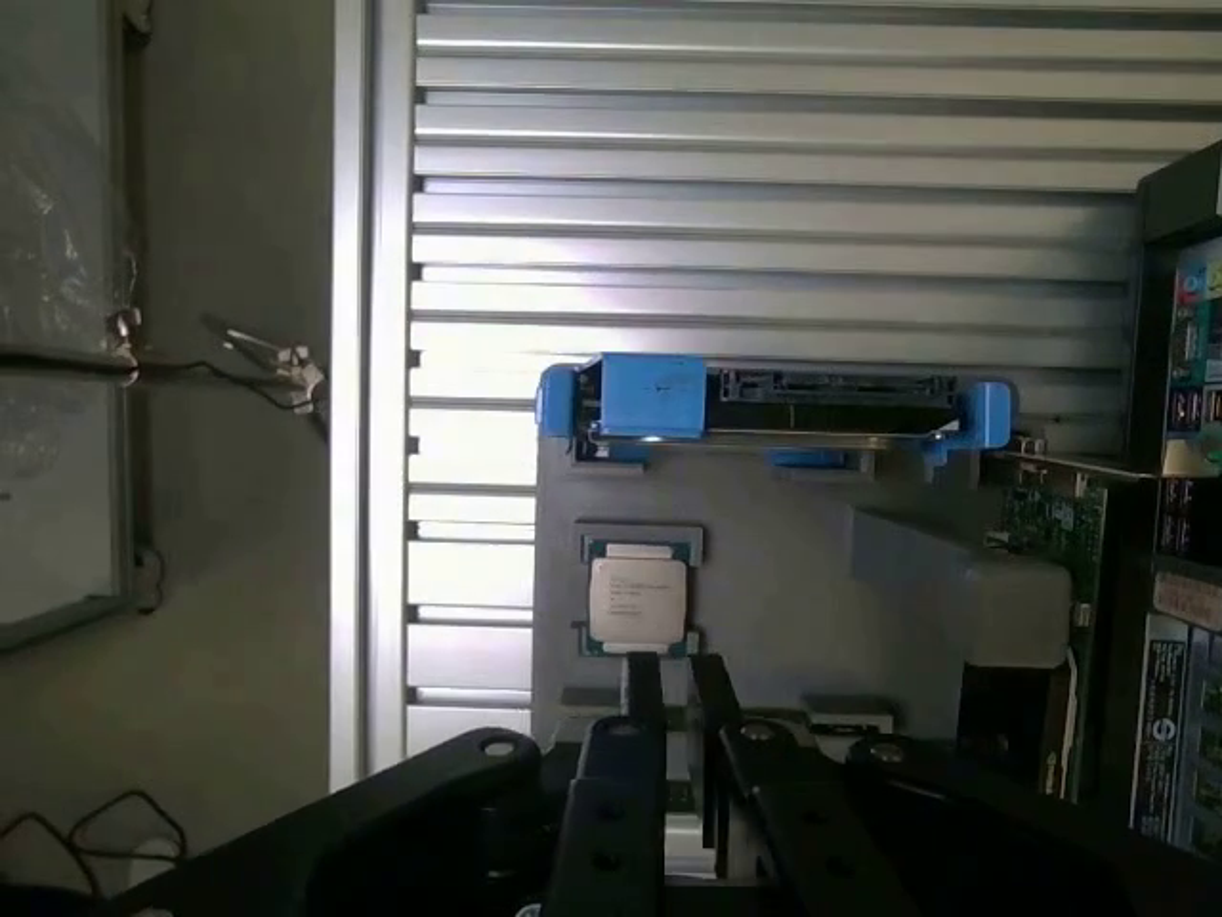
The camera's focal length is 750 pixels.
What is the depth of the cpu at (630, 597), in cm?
33.2
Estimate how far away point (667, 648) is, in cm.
33.3
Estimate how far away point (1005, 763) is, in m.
0.29
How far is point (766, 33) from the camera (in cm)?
33.8
